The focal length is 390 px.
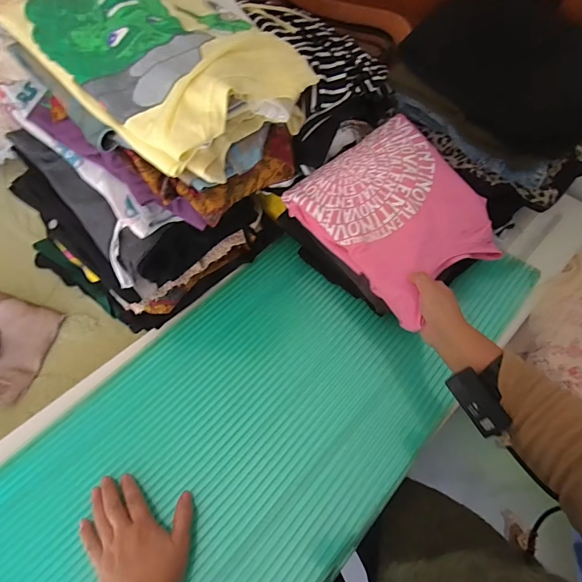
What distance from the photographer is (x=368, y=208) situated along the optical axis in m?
0.597

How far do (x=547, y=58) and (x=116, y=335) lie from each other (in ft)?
2.842

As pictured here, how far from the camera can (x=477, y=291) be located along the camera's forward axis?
656 mm

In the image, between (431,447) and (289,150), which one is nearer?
(289,150)

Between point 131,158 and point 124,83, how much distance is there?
8.2 centimetres

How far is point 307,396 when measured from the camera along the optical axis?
571mm

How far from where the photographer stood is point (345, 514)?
0.484 m

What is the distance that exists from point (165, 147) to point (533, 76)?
615mm

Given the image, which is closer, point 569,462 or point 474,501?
point 569,462

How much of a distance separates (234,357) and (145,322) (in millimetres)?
156

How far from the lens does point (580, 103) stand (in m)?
0.558

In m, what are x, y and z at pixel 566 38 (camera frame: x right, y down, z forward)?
(0.436, -0.400, 0.566)

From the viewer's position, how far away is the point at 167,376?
0.625 metres

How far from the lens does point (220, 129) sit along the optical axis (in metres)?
0.430

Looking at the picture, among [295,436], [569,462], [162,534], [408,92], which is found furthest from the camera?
[408,92]

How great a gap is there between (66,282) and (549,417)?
2.614 ft

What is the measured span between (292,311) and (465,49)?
594mm

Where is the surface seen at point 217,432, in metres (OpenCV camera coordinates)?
(-0.103, 0.203, 0.571)

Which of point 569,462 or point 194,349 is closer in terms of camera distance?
point 569,462

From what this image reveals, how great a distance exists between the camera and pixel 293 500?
1.663 feet

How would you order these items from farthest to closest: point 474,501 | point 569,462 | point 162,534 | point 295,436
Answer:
point 474,501
point 295,436
point 162,534
point 569,462

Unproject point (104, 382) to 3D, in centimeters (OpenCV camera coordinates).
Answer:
(-28.0, 13.9, 62.1)

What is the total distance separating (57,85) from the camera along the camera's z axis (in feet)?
1.656
